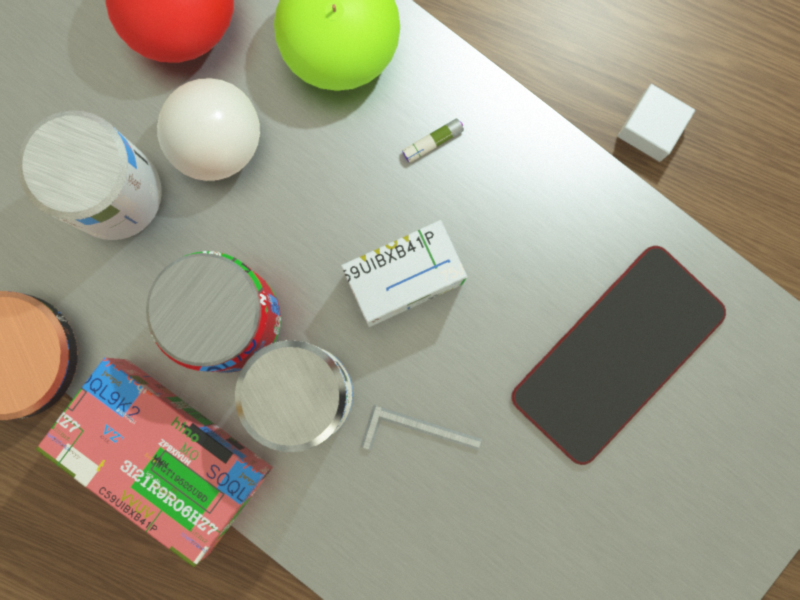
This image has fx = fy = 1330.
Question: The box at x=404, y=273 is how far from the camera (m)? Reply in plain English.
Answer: It's about 0.848 meters away.

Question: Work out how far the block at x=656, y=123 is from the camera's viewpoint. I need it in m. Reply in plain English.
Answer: The block at x=656, y=123 sits about 0.887 meters away.

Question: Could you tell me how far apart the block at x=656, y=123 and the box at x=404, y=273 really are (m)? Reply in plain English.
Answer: approx 0.200 meters

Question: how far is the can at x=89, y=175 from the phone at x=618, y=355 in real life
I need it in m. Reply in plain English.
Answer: Estimated: 0.367 meters.

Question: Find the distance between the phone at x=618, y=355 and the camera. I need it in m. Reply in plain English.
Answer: About 0.901 meters.

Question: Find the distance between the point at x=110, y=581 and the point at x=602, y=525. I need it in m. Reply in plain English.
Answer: That's roughly 0.335 meters.

